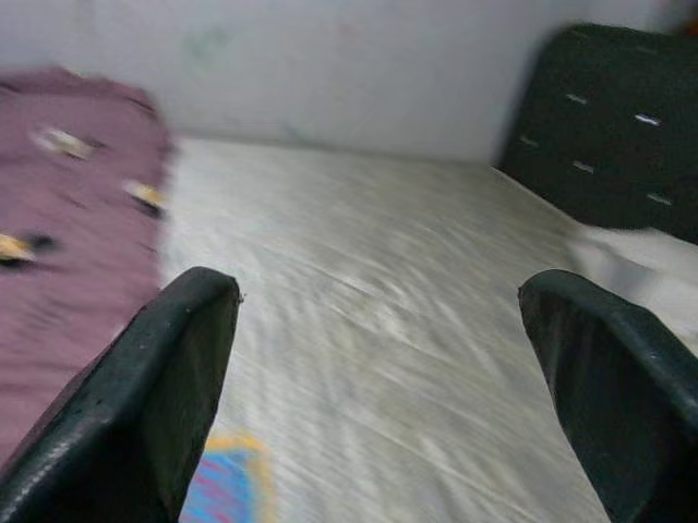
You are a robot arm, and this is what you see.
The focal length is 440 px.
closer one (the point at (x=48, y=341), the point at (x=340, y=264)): the point at (x=48, y=341)
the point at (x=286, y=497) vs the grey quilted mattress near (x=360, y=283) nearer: the point at (x=286, y=497)
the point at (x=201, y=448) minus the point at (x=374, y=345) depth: -0.621 m
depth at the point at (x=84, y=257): 0.720 m
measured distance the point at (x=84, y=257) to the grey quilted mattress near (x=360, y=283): 0.470 m
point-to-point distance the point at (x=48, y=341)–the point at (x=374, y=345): 0.444 m
